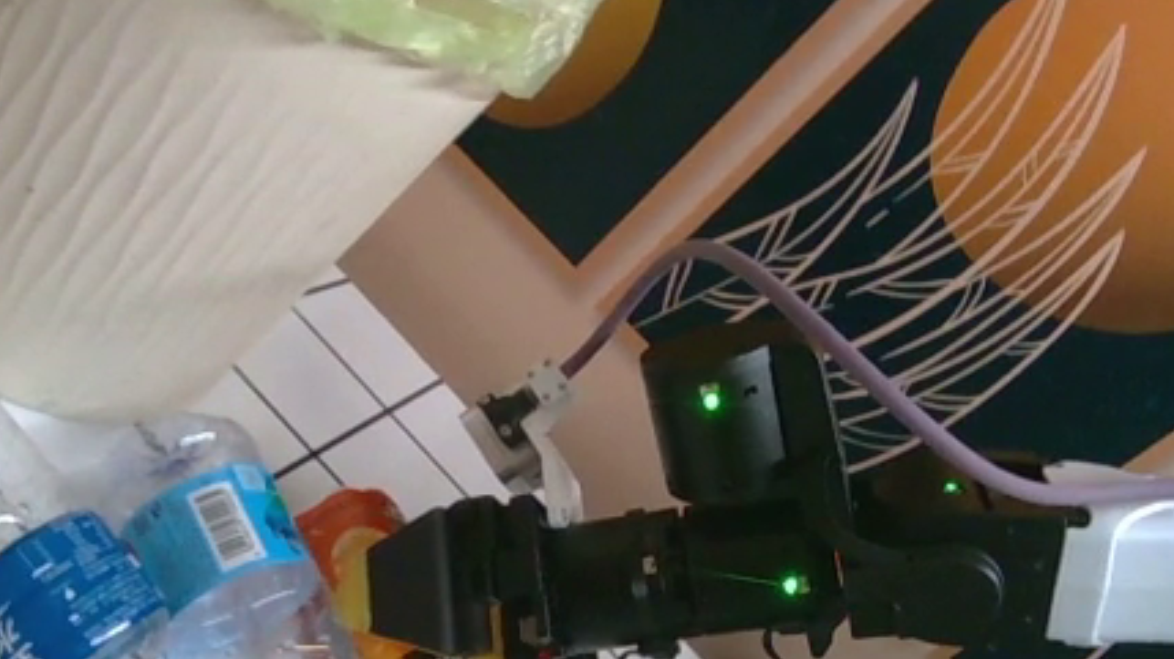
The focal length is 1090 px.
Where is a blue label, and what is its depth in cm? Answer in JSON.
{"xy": [64, 589], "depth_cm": 35.5}
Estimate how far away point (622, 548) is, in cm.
43.3
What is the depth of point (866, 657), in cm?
80.4
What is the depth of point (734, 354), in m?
0.40
